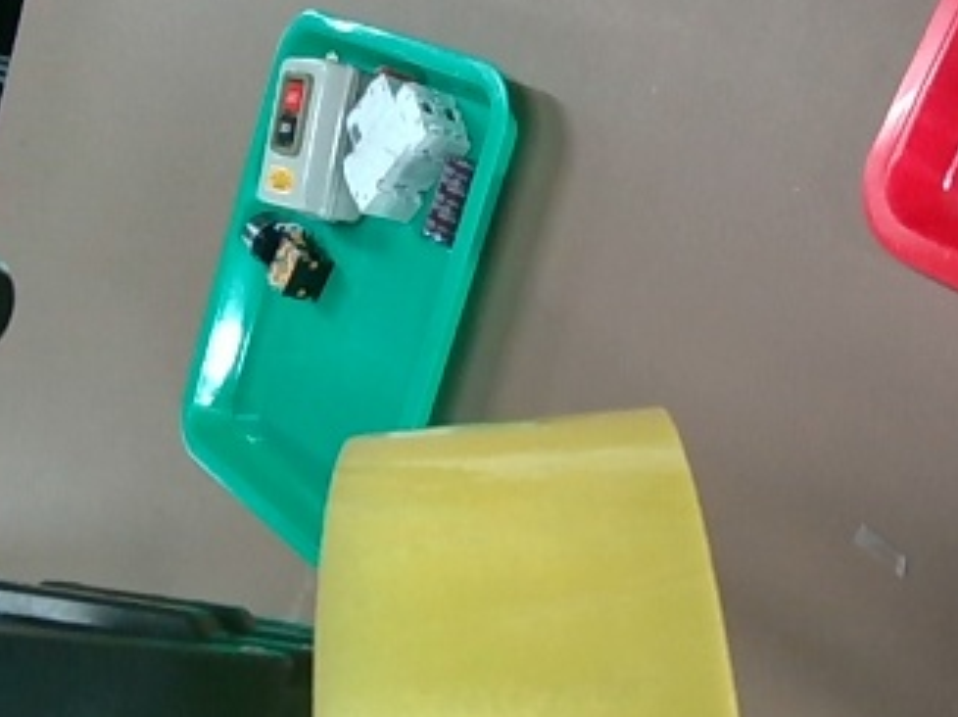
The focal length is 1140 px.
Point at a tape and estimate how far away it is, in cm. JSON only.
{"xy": [524, 697], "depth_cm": 13.6}
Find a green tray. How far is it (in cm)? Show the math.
Pixel: (289, 374)
Edges: (271, 523), (413, 38)
Size in pixels = √((413 − 271)² + (523 − 38)²) = 505 px
True size ≈ 33.4 cm
Distance from the camera = focal length × true size / size in pixels = 1140 × 33.4 / 505 = 75.4 cm
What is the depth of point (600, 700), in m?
0.14
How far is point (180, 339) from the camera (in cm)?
92.4
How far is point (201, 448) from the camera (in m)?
0.83
